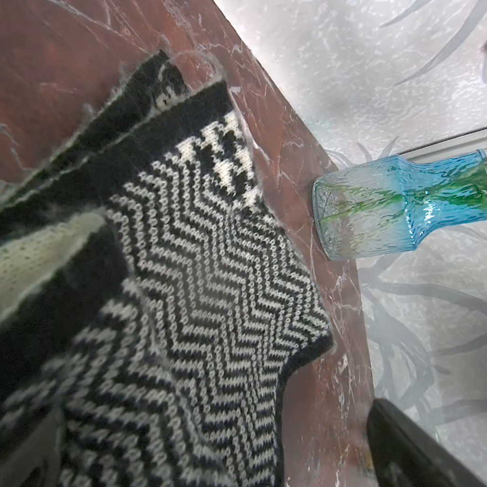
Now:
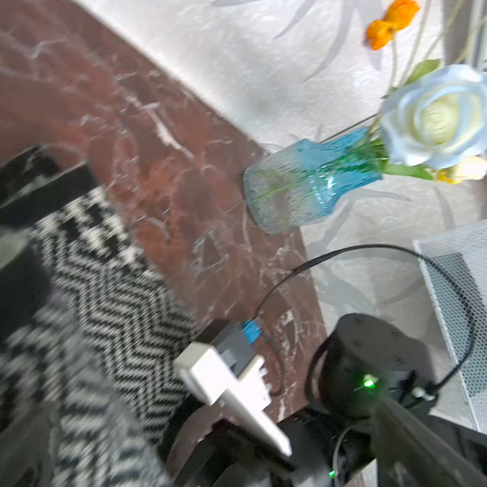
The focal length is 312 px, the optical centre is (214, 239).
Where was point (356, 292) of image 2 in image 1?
[409, 334]
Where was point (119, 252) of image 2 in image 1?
moved
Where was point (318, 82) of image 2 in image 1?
[412, 88]
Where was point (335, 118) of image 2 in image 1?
[414, 132]
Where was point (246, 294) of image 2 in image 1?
hidden
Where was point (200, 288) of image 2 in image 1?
hidden
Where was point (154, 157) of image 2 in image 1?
hidden
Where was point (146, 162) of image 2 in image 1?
hidden
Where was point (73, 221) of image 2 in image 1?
moved
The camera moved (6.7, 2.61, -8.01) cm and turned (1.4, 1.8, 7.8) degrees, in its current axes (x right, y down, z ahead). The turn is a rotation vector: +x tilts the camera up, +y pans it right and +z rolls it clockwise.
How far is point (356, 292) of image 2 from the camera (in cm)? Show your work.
Same point in image 1: (409, 334)
Lens distortion: small, but non-square pixels can throw off triangulation
Depth ≈ 72.7 cm
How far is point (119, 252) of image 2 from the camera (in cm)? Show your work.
Same point in image 1: it moved, so can't triangulate
Depth ≈ 24.0 cm
